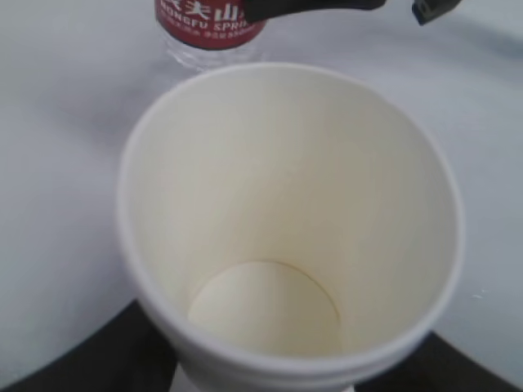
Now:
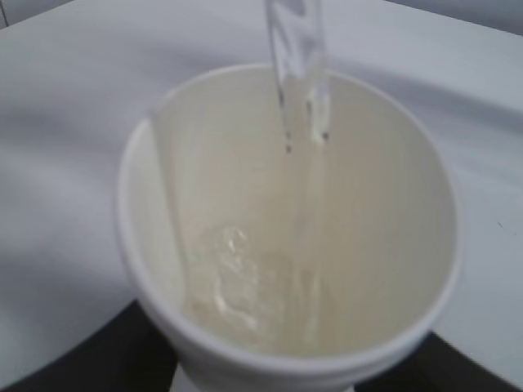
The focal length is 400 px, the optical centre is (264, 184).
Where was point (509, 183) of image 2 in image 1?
out of view
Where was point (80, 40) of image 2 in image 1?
out of view
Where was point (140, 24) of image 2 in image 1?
out of view
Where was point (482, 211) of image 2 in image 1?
out of view
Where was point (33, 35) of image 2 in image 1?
out of view
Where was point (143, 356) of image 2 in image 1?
on the gripper
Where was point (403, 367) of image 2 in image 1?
on the gripper
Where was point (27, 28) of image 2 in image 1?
out of view
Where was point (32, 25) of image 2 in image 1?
out of view
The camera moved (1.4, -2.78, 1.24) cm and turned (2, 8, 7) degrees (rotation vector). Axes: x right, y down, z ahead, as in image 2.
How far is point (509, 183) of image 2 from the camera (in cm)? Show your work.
In image 1: out of view, so can't triangulate
Depth by eye: about 30.9 cm
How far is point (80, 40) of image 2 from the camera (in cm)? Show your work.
In image 1: out of view, so can't triangulate
Depth by eye: about 33.6 cm
